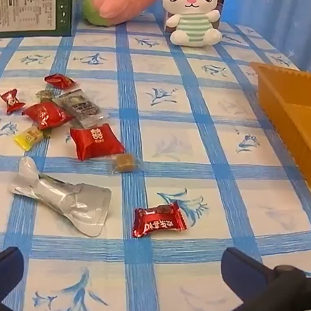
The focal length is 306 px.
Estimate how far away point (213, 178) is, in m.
0.371
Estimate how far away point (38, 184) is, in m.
0.314
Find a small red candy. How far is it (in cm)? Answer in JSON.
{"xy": [11, 100], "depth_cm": 42.1}
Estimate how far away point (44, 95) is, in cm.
43.9
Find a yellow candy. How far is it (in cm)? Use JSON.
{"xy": [29, 137], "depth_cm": 37.6}
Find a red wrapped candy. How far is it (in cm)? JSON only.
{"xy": [158, 220], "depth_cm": 30.5}
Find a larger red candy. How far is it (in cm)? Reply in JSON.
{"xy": [47, 115], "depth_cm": 38.6}
